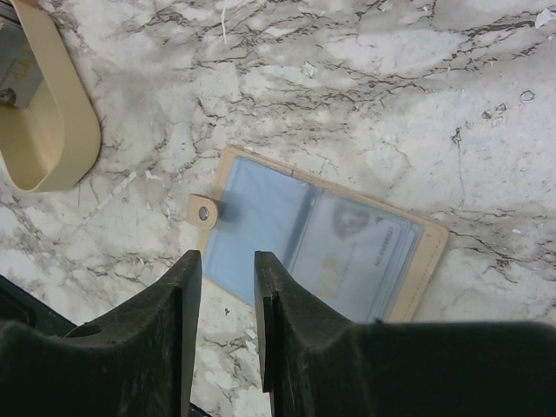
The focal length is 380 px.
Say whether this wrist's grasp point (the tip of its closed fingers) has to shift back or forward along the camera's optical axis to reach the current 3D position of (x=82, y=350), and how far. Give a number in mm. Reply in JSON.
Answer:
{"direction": "back", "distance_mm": 107}

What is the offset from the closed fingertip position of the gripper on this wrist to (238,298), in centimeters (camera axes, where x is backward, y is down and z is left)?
(-12.5, 4.6, 1.0)

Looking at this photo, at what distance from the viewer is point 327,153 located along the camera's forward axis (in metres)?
0.246

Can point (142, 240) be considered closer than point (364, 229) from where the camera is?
No

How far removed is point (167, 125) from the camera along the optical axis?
0.997 ft

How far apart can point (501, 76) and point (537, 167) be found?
1.96 inches

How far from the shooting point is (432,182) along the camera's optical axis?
0.725 feet

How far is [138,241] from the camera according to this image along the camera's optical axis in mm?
326

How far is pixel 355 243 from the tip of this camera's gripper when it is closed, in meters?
0.115

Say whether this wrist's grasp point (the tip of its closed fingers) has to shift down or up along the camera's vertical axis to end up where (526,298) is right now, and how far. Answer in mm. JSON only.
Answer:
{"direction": "down", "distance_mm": 27}

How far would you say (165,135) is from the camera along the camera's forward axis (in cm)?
30.6

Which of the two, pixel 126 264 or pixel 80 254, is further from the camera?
pixel 80 254

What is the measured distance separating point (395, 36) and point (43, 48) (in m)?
0.296

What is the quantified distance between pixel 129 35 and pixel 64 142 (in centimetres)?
11.0

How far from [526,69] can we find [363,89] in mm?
81

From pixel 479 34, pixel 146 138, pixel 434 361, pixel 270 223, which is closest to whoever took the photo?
pixel 434 361

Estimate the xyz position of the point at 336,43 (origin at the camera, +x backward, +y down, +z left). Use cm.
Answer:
(-24.0, -10.4, -3.6)

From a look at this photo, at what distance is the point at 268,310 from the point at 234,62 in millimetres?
228

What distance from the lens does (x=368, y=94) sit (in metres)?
0.234

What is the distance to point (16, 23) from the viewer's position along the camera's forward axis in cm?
31.7

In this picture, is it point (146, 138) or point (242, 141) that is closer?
point (242, 141)

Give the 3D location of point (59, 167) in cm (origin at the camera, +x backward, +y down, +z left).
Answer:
(-31.0, -3.6, 18.9)

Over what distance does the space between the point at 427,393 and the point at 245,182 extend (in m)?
0.235

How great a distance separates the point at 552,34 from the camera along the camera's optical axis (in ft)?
0.638

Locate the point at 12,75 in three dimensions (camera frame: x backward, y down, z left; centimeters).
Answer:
(-34.6, -13.1, 26.0)

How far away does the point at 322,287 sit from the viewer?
0.826 feet

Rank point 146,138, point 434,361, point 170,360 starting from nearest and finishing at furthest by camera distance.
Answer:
point 434,361 → point 170,360 → point 146,138
